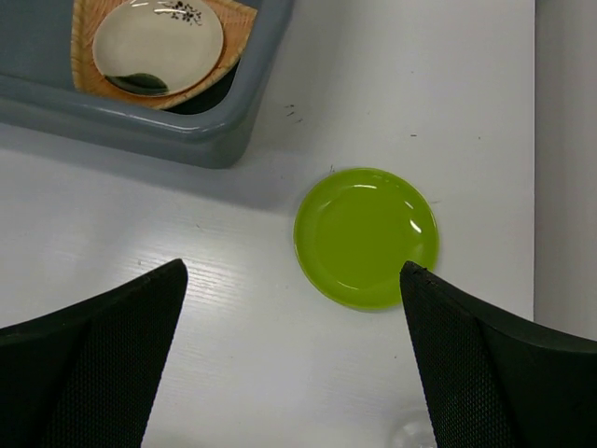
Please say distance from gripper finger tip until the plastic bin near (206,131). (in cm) 16.3
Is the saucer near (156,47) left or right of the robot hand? left
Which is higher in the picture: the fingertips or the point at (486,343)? the fingertips
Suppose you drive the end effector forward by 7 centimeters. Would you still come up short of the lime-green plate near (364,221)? yes
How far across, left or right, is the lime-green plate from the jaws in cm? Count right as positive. 6.6
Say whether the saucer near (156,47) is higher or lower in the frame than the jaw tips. higher
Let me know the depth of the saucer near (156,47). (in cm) 42.9
